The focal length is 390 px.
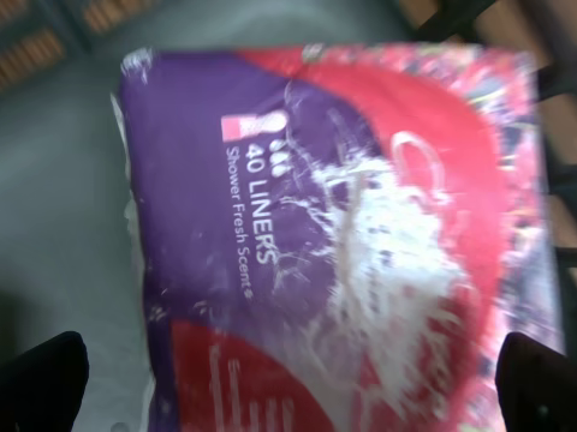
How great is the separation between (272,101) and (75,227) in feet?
0.299

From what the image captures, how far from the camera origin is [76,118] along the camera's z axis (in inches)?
5.40

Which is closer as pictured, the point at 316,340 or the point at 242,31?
the point at 316,340

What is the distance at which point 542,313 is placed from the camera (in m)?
0.116

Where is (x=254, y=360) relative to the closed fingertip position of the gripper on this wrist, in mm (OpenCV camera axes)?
(-7, 2, 1)

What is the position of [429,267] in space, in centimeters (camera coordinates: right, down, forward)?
(3.7, 1.3, 10.2)

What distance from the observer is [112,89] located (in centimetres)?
14.0

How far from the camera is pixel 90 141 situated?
0.139 m

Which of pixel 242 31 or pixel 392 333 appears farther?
pixel 242 31

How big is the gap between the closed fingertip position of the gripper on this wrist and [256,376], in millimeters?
9

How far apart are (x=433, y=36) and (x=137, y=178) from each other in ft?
0.397

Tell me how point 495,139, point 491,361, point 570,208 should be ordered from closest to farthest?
1. point 491,361
2. point 495,139
3. point 570,208

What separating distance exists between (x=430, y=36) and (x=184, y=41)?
0.305 feet

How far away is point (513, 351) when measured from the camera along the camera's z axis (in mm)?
84

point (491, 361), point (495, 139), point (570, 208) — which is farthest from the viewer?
point (570, 208)

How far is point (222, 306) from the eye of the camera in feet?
0.316

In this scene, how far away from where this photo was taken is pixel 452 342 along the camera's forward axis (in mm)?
102

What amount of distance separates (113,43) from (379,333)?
0.130 metres

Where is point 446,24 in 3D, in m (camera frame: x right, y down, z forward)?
(0.057, -0.070, 0.142)

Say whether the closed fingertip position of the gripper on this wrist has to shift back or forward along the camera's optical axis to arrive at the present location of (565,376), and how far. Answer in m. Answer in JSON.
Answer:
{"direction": "back", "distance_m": 0.024}

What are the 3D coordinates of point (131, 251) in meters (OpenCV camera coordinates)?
(-0.058, 0.013, 0.145)

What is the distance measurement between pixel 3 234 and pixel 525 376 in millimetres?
161

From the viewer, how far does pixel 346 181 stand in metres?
0.099

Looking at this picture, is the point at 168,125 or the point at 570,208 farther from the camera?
the point at 570,208

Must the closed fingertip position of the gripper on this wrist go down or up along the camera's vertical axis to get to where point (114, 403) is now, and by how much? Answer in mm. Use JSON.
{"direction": "down", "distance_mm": 36}

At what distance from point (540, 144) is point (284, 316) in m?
0.118

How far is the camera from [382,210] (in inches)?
3.93
